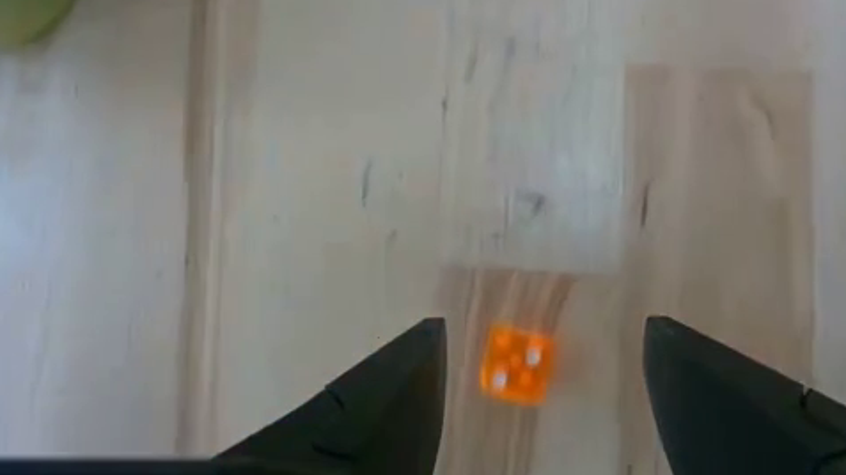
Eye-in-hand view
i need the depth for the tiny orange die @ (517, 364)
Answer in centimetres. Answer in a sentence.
The distance between the lens and the tiny orange die @ (517, 364) is 12.3 cm.

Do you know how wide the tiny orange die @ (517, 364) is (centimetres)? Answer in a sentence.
The breadth of the tiny orange die @ (517, 364) is about 1.6 cm.

